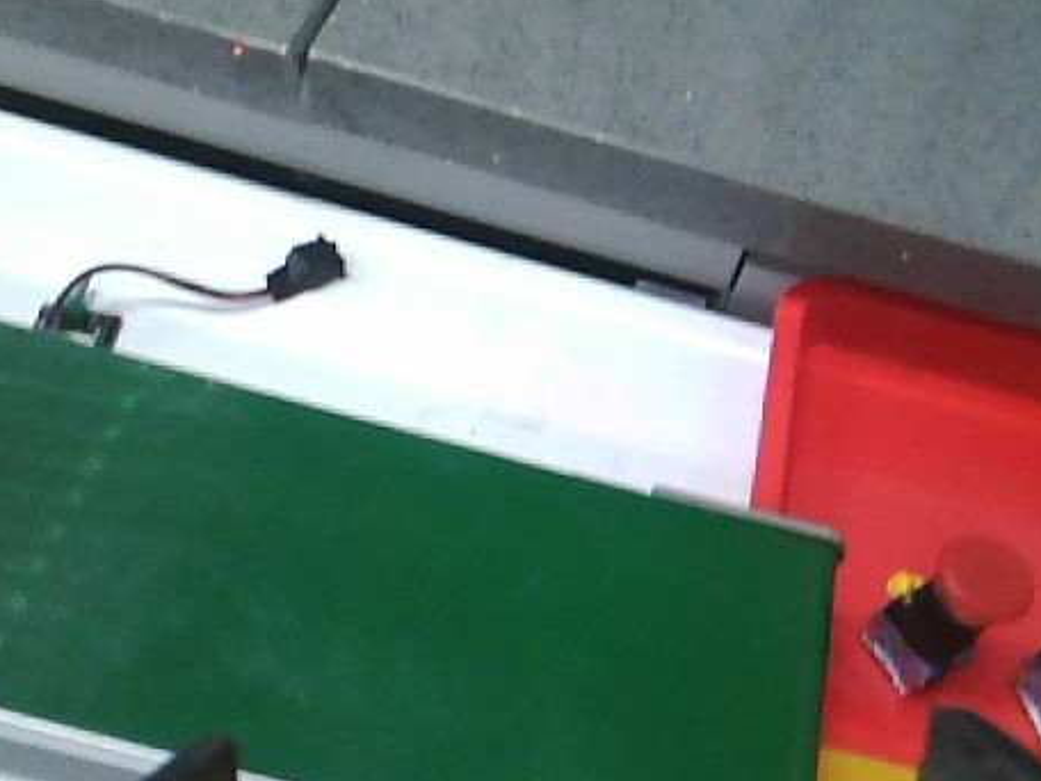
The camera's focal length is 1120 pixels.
Ignore everything else; how wide is the red button at <985, 585> in cm?
Answer:
Roughly 3.8 centimetres
Of the red button at <985, 585> and the red tray, which lies nearer to the camera?
Answer:
The red button
Depth reading at the green conveyor belt in cm?
Answer:
Roughly 39.2 centimetres
Report the point-to-point distance between the red button at <985, 585> and the red tray at <925, 425>. I need it in cm.
Answer:
Roughly 15.7 centimetres
